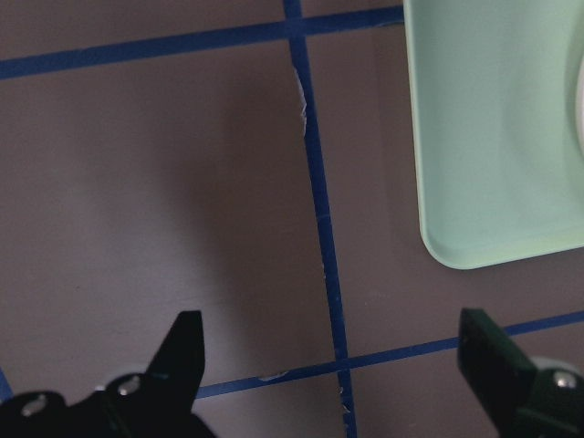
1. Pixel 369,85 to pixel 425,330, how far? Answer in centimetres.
Around 18.6 centimeters.
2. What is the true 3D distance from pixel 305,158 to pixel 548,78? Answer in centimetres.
Roughly 16.4 centimeters.
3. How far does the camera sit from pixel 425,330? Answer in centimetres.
The depth is 32.3 centimeters.
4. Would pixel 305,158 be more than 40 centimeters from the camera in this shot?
no
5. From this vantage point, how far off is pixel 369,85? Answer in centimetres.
Somewhere near 26.1 centimeters.
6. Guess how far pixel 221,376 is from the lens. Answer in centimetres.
Its depth is about 31.4 centimeters.
